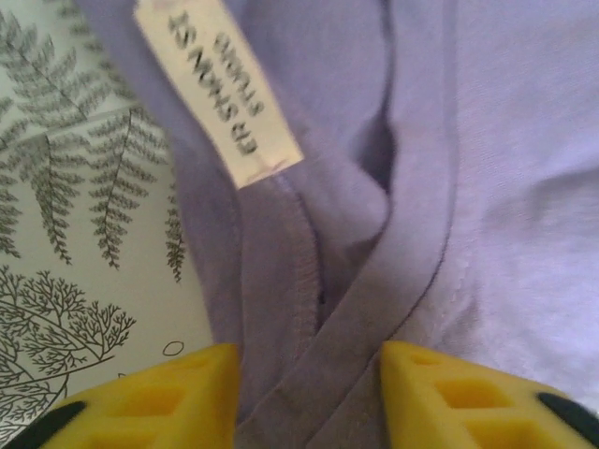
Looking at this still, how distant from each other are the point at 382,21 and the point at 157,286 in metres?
0.10

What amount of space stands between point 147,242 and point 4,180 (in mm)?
40

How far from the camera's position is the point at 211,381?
7.1 centimetres

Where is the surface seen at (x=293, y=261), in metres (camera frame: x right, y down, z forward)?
(-0.003, 0.010, 0.102)

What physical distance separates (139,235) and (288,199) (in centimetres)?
4.5

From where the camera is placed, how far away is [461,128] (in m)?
0.10

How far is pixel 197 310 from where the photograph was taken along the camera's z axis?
0.11 metres

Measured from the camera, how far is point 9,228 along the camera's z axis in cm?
9.8

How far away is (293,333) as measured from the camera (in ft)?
0.34

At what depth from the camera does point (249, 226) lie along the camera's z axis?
10.3cm

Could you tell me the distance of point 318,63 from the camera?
102 millimetres

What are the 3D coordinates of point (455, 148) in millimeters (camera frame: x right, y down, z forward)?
(44, -22, 104)

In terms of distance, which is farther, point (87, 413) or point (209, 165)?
point (209, 165)

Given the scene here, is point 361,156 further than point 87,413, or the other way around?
point 361,156

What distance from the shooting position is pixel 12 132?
0.10m

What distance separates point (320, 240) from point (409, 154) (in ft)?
0.11

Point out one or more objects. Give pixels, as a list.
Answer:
- white neck label (219, 94)
- collar band (374, 281)
